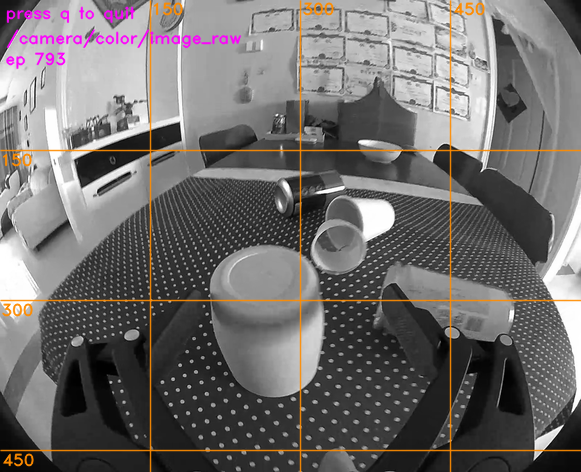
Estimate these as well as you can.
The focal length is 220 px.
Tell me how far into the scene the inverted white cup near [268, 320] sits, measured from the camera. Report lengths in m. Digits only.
0.10
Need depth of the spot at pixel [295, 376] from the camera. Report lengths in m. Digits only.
0.13
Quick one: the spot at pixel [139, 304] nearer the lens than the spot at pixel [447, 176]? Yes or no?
Yes.
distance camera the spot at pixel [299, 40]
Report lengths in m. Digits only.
0.97
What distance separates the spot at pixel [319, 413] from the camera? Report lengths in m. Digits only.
0.13
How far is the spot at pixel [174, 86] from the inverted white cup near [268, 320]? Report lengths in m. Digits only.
1.72
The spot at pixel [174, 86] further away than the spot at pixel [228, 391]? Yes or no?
Yes.
